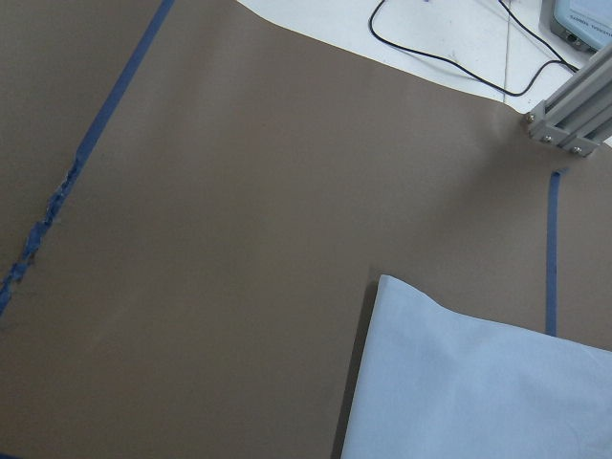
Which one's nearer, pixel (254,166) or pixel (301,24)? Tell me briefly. Closer: pixel (254,166)
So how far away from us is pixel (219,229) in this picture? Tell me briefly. 13.2 inches from the camera.
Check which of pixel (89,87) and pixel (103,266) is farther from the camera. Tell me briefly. Farther: pixel (89,87)
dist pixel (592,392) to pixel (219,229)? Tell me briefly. Just about 12.6 inches.
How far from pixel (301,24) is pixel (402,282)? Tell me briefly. Best guess: 15.6 inches.
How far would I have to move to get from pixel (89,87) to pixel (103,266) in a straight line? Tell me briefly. Somewhere around 6.0 inches.
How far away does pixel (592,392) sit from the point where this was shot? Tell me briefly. 13.8 inches or so.
